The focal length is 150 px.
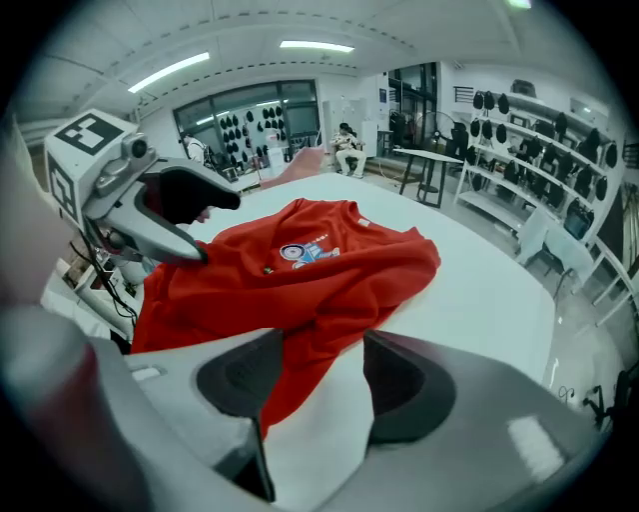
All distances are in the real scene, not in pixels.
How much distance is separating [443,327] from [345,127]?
3937mm

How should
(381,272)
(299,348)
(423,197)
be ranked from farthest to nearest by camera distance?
(423,197)
(381,272)
(299,348)

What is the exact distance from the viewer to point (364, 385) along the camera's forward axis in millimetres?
106

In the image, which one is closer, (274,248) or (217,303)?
(217,303)

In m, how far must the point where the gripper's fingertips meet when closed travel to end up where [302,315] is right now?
0.04

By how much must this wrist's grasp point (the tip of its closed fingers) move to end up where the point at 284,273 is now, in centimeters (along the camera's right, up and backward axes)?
(-3.4, 3.3, -6.9)

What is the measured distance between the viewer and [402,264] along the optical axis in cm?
17.0

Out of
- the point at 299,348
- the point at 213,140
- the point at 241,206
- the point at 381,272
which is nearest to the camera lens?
the point at 299,348

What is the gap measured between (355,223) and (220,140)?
4454 mm

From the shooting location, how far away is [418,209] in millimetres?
310

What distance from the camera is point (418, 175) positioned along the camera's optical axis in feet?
8.83

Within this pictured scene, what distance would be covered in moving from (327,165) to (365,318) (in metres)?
4.28

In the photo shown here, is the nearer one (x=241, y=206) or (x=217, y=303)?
(x=217, y=303)

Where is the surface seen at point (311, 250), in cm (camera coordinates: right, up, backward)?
(-1.2, 1.0, -23.4)

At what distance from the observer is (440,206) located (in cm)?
187.9

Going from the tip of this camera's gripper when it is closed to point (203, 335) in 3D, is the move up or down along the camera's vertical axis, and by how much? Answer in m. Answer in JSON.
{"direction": "down", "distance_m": 0.046}

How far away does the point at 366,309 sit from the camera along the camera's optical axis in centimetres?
15.1

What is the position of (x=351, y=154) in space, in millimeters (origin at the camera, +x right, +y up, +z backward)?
(727, 2240, -2901)

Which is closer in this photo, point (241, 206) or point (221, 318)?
point (221, 318)

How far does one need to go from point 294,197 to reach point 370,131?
4.53 meters

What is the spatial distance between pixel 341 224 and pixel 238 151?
4.35m

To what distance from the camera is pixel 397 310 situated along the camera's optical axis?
156mm

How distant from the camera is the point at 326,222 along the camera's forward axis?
0.28 m

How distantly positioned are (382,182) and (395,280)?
3242 mm

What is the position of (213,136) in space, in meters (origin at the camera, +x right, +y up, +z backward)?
(-2.537, 2.887, -2.601)

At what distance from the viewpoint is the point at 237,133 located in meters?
2.81

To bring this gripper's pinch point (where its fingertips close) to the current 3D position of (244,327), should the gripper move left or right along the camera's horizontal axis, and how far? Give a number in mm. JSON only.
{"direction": "left", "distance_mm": 78}
